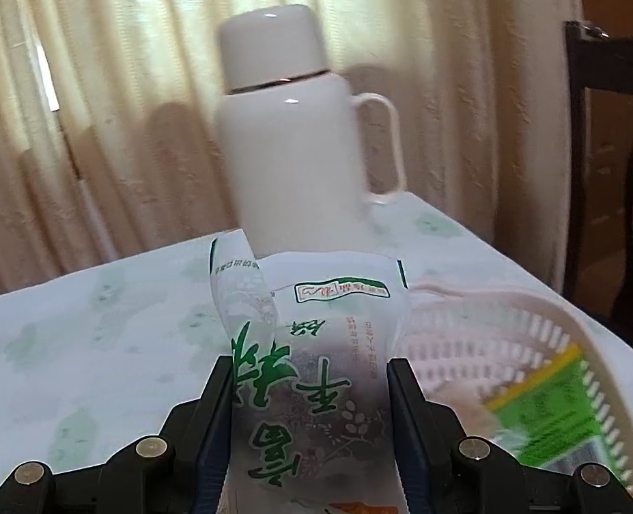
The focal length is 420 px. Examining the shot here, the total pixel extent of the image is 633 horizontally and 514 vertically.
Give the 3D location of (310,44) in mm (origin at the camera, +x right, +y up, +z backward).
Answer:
(-4, 163, -295)

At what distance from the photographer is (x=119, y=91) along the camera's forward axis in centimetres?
70.3

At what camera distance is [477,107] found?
37.82 inches

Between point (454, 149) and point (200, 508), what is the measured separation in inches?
41.89

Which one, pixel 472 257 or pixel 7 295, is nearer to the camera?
pixel 472 257

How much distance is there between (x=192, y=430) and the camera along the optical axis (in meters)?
0.08

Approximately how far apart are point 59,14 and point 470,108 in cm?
96.5

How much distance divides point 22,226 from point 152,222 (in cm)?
31.3

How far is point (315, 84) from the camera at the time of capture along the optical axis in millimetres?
300

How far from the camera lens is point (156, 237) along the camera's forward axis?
0.83 meters

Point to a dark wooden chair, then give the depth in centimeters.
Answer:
[615,61], 48.1 centimeters

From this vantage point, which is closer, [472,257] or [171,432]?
[171,432]

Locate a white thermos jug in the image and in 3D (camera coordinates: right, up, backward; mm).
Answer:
[302, 150], at (-11, 80, -311)

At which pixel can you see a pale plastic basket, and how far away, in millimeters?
(506,341), 211 millimeters

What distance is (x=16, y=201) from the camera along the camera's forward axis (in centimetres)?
72.5

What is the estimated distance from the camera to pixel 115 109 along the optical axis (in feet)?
2.26

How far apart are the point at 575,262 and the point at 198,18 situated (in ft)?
2.88

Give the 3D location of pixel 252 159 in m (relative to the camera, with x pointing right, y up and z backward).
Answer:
(-0.049, 0.076, -0.317)

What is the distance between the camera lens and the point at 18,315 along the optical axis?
16.03 inches

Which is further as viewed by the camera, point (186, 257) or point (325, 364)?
point (186, 257)
